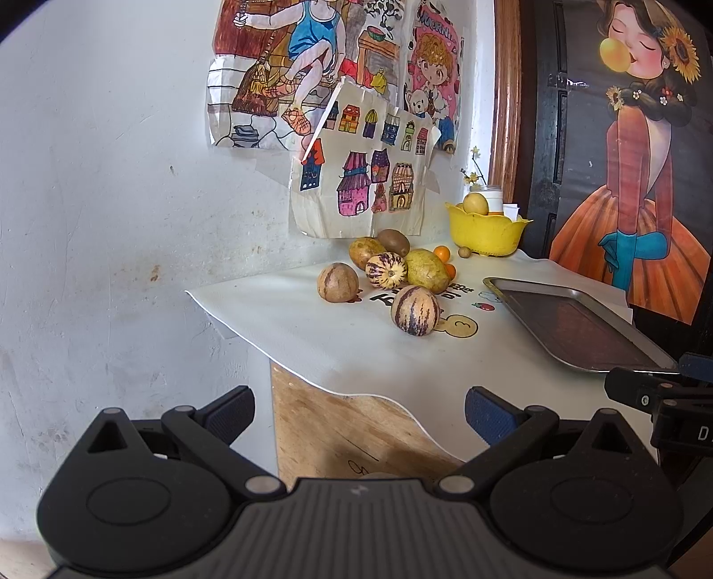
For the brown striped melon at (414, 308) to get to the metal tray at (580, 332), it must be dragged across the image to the right.
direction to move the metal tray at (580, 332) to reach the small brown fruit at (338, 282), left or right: left
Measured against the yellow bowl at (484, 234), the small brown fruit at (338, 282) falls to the left in the image.
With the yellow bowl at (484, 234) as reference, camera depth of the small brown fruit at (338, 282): closer.
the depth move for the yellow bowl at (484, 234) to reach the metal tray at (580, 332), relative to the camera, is closer
